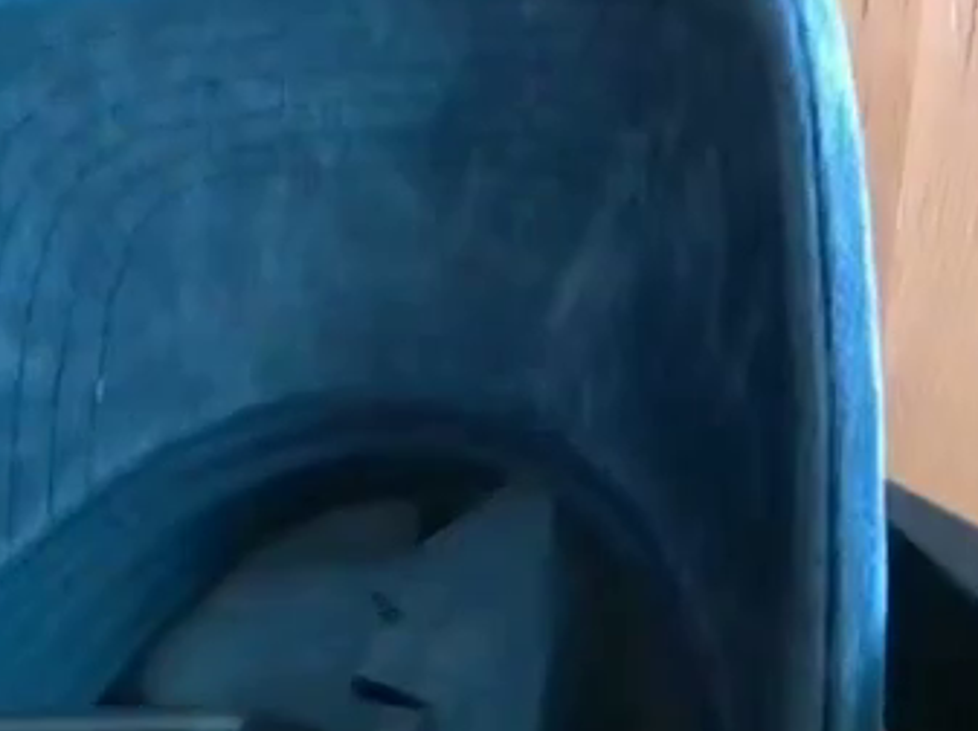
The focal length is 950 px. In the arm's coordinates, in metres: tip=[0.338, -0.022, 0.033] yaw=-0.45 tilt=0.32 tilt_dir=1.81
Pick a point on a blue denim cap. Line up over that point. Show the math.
Blue denim cap: pixel (288, 259)
Going straight down, the gripper lands at: (745, 432)
Gap right in the picture: about -0.064 m
Gap up in the picture: about 0.028 m
Picture right, in the arm's axes = (cos(yaw), sin(yaw)) = (cos(-0.45), sin(-0.45)) = (0.900, -0.435)
Picture up, in the arm's axes = (-sin(yaw), cos(yaw)) = (0.435, 0.900)
Move = gap right * picture right + gap up * picture up = -0.064 * (0.900, -0.435) + 0.028 * (0.435, 0.900) = (-0.045, 0.053) m
Goal = tip + move = (0.338, -0.022) + (-0.045, 0.053) = (0.293, 0.031) m
Length of the move = sqrt((-0.045)^2 + 0.053^2) = 0.070 m
Lined up before moving (within 0.02 m)? 0.070 >= 0.02, so no
